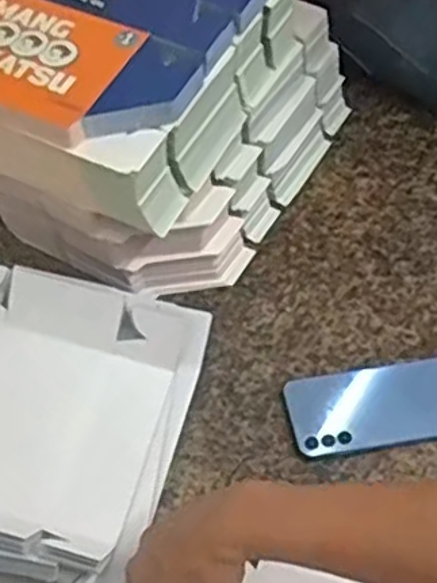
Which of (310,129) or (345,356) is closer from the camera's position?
(345,356)

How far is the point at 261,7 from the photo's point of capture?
2.436 ft

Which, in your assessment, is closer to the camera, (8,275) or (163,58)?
(163,58)

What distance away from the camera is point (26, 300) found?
2.450ft

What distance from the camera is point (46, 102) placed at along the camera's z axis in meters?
0.642

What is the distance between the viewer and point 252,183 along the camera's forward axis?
82.8 centimetres

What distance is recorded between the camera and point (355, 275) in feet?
2.690

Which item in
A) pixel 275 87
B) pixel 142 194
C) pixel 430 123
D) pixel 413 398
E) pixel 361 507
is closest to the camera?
pixel 361 507

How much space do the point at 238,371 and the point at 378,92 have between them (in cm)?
38.9

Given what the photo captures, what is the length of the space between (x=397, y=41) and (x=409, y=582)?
62.0 cm

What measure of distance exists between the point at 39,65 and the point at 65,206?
12.9 centimetres

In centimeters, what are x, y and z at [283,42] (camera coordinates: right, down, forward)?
(6.4, -24.8, 81.8)

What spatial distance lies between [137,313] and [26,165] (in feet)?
0.542

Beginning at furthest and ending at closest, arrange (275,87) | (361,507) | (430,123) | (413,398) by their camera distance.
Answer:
(430,123), (275,87), (413,398), (361,507)

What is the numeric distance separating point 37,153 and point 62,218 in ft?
0.298

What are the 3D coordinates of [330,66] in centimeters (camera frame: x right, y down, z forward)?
(12.3, -24.7, 90.9)

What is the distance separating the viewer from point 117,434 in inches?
27.65

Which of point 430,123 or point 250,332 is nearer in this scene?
point 250,332

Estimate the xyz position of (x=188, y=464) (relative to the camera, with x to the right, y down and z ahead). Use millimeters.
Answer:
(-26, 153, 700)

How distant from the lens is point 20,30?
69.3 centimetres

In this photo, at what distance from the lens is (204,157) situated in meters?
0.751

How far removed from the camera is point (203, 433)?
718mm

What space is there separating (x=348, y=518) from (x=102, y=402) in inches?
12.28
